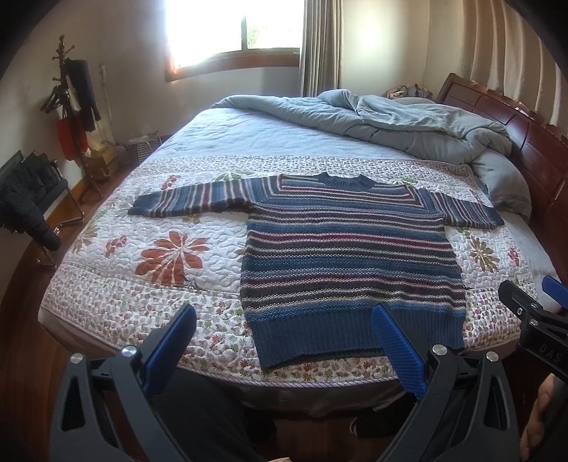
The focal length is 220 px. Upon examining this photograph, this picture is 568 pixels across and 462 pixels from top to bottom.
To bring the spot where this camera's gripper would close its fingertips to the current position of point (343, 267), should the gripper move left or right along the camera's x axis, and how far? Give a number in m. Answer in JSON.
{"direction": "right", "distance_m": 0.120}

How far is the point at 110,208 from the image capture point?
584 mm

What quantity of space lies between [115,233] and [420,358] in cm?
68.6

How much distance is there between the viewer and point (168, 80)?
1.581 m

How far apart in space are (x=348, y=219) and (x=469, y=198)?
23.59 inches

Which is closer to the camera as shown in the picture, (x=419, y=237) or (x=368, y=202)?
(x=419, y=237)

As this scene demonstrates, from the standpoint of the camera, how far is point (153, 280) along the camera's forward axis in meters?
0.400

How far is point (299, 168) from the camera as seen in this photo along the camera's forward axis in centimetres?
75.5

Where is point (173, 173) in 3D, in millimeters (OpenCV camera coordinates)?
(-419, -260, 726)

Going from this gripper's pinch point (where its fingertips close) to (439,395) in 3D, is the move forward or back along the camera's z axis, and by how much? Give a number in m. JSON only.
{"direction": "back", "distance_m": 0.086}

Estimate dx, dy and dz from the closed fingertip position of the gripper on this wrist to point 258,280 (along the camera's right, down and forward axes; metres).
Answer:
(-0.047, 0.037, 0.273)

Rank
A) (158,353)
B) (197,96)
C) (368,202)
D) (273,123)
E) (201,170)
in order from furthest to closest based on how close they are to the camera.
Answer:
(197,96) → (273,123) → (201,170) → (368,202) → (158,353)

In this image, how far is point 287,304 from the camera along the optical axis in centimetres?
37.1

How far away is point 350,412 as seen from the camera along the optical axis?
541 millimetres

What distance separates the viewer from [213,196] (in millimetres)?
587

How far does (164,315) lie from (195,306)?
65 mm

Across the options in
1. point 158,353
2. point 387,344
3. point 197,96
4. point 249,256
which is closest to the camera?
point 158,353

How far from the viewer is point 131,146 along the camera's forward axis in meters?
1.775

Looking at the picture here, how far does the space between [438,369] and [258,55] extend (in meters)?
2.346

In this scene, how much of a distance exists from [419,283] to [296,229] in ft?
1.000

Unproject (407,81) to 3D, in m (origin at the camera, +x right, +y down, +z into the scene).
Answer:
(1.266, -1.647, 1.514)

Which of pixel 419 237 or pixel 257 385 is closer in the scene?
pixel 257 385

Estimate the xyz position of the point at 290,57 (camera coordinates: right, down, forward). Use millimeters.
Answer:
(68, -1752, 1516)

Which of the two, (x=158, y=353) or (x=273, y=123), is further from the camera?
(x=273, y=123)

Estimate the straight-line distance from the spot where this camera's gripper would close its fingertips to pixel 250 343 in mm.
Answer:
243

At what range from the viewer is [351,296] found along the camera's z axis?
383mm

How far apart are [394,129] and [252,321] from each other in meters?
1.033
